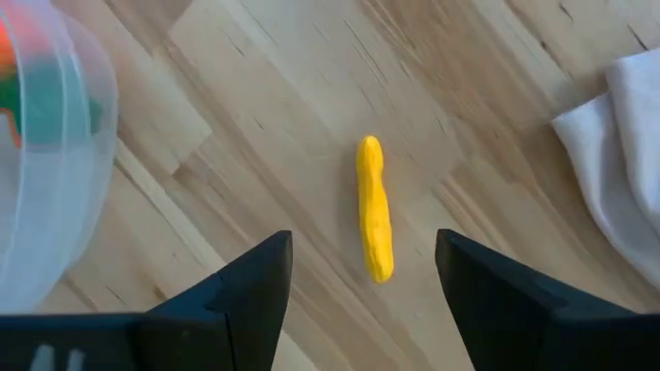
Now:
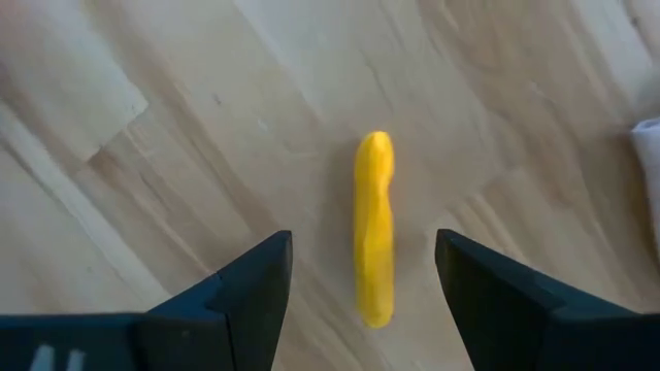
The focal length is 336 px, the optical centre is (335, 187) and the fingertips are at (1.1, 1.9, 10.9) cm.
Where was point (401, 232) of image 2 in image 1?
[394, 208]
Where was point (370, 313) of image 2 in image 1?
[375, 270]
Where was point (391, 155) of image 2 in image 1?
[380, 152]
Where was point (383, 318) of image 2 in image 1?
[385, 273]
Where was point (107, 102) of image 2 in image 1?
[185, 132]
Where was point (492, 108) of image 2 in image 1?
[450, 112]
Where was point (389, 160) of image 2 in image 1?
[379, 156]
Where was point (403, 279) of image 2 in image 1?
[399, 244]
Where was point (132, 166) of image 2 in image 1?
[202, 175]
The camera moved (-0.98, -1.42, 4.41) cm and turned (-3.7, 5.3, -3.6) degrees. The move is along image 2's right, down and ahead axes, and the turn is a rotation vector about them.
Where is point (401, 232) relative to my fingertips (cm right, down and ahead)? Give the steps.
In image 1: (394, 208)
Lens distortion: small
Corrected for the turn = (394, 208) rotated by (3.7, -5.3, 3.6) degrees = (362, 189)
Parallax in y = 189 - 232 = -43 px
Pixels from centre = 189 - 187 = 2 px
Depth = (focal length * move down - pixels from centre * move ahead) / parallax = (336 * (-1.42) - 2 * 4.41) / (-43) = (-477.12 - 8.82) / (-43) = -485.94 / (-43) = 11.3 cm
Right of the camera = (x - centre x) * depth / focal length = (401 - 335) * 11.3 / 336 = 2.2 cm
Down from the camera = (y - centre y) * depth / focal length = (232 - 187) * 11.3 / 336 = 1.5 cm
From the fingertips = (right, down, depth) - fingertips = (2.2, 1.5, 11.3) - (1.1, 1.9, 10.9) = (1.1, -0.4, 0.4) cm
Between the fingers? yes
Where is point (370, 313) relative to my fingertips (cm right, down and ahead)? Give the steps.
In image 1: (375, 270)
Lens distortion: small
Corrected for the turn = (375, 270) rotated by (3.7, -5.3, 3.6) degrees = (339, 248)
Parallax in y = 248 - 313 = -65 px
Pixels from centre = 248 - 187 = 61 px
Depth = (focal length * move down - pixels from centre * move ahead) / parallax = (336 * (-1.42) - 61 * 4.41) / (-65) = (-477.12 - 269.01) / (-65) = -746.13 / (-65) = 11.5 cm
Right of the camera = (x - centre x) * depth / focal length = (370 - 335) * 11.5 / 336 = 1.2 cm
Down from the camera = (y - centre y) * depth / focal length = (313 - 187) * 11.5 / 336 = 4.3 cm
From the fingertips = (right, down, depth) - fingertips = (1.2, 4.3, 11.5) - (1.1, 1.9, 10.9) = (0.1, 2.4, 0.6) cm
Between the fingers? no
